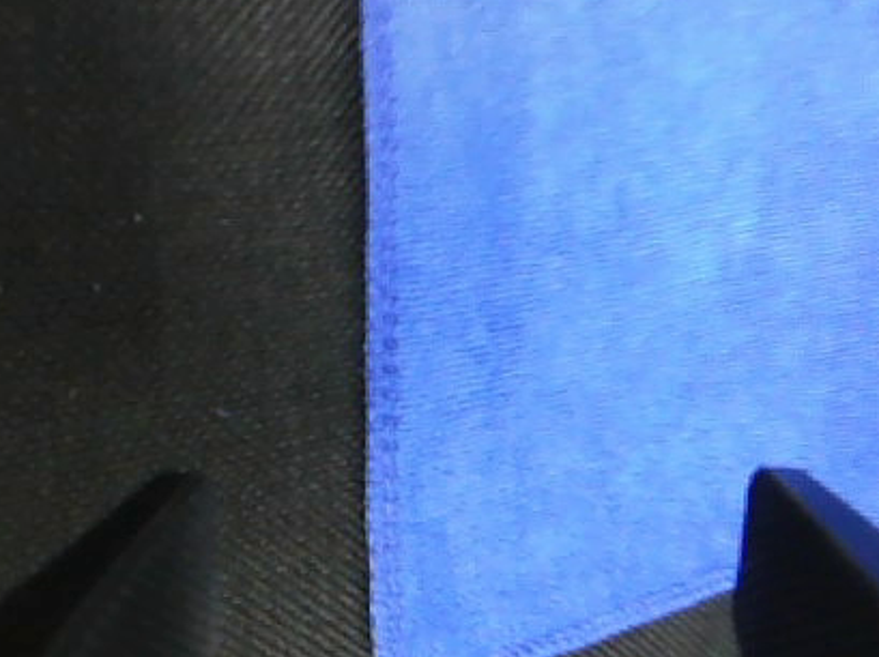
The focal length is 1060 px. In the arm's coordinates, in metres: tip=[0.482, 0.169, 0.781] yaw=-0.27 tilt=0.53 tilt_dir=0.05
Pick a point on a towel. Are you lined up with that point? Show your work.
Towel: pixel (770, 101)
Going straight down, the gripper lands at: (308, 409)
Error right in the picture ~ 0.099 m
Error up in the picture ~ 0.046 m
Picture right, in the arm's axes = (cos(yaw), sin(yaw)) = (cos(-0.27), sin(-0.27)) = (0.964, -0.267)
Picture up, in the arm's axes = (-sin(yaw), cos(yaw)) = (0.267, 0.964)
Move = error right * picture right + error up * picture up = 0.099 * (0.964, -0.267) + 0.046 * (0.267, 0.964) = (0.108, 0.018) m
New position = tip + move = (0.482, 0.169) + (0.108, 0.018) = (0.590, 0.187) m
Length of the move = sqrt(0.108**2 + 0.018**2) = 0.109 m
Lined up (within 0.02 m)? 0.109 >= 0.02, so no
